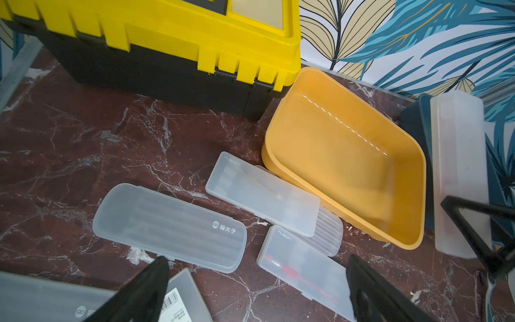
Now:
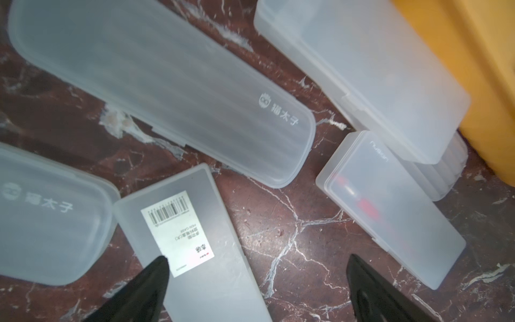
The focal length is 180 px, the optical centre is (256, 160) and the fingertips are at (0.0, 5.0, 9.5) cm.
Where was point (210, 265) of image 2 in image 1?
out of view
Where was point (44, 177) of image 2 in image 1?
[97, 299]
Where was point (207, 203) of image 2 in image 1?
[189, 293]
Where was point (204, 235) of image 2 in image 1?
[188, 315]
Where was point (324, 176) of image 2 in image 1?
[259, 257]
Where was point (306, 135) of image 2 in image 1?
[242, 235]
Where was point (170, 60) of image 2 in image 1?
[165, 217]
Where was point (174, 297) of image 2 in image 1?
out of view
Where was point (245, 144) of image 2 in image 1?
[208, 250]
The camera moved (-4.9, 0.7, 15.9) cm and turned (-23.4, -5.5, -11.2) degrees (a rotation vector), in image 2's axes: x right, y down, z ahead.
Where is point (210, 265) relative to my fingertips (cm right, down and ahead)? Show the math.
Same point in image 1: out of view, so can't triangulate
Estimated depth ~ 15.0 cm
Right of the camera ~ -3.9 cm
Down from the camera ~ 8.2 cm
From the fingertips = (right, down, depth) - fingertips = (-3.9, 8.2, 15.0) - (0.0, 5.0, 9.5) = (-3.9, 3.2, 5.5) cm
Between the fingers? no
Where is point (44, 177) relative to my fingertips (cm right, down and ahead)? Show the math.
Same point in image 1: (97, 299)
Lens distortion: small
Corrected for the turn = (97, 299) rotated by (23.4, 5.5, 11.2) degrees = (134, 178)
Parallax in x = 134 - 44 = 90 px
Pixels from centre = 134 - 256 = -122 px
Depth = (focal length * move right - pixels from centre * move ahead) / parallax = (180 * (-4.9) - (-122) * 15.9) / 90 = (-882 - (-1939.8)) / 90 = 1057.8 / 90 = 11.8 cm
Right of the camera = (x - centre x) * depth / focal length = (44 - 256) * 11.8 / 180 = -13.9 cm
Down from the camera = (y - centre y) * depth / focal length = (177 - 160) * 11.8 / 180 = 1.1 cm
From the fingertips = (right, down, depth) - fingertips = (-13.9, 1.1, 11.8) - (0.0, 5.0, 9.5) = (-13.9, -3.9, 2.3) cm
Between the fingers? no
